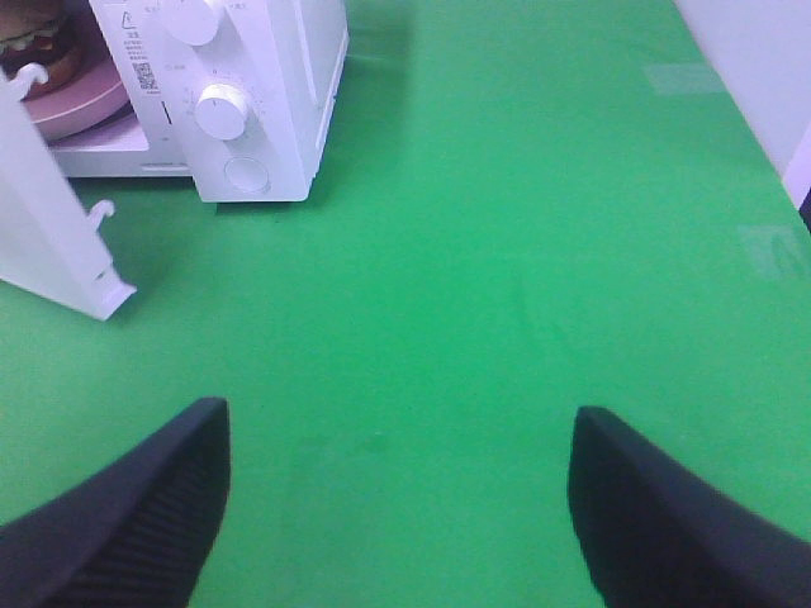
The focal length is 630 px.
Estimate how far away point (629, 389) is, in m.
0.404
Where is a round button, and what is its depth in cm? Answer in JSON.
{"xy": [246, 174], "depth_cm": 50.6}
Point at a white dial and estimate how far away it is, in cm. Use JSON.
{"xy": [221, 113], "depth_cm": 45.0}
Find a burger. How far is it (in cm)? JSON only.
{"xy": [38, 34], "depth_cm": 54.1}
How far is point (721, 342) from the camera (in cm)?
42.4
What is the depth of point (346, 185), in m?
0.558
